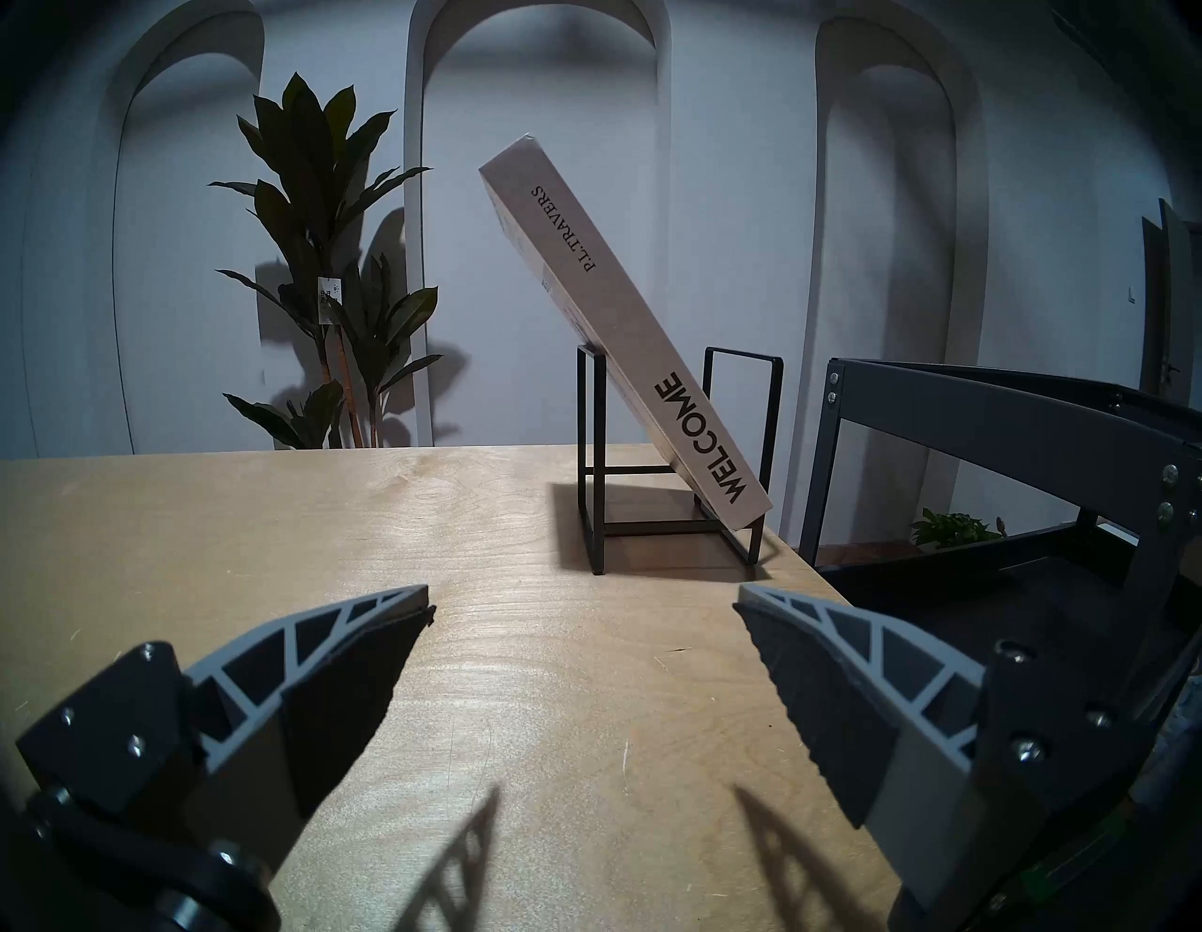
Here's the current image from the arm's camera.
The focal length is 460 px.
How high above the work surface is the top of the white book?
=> It reaches 0.233 m.
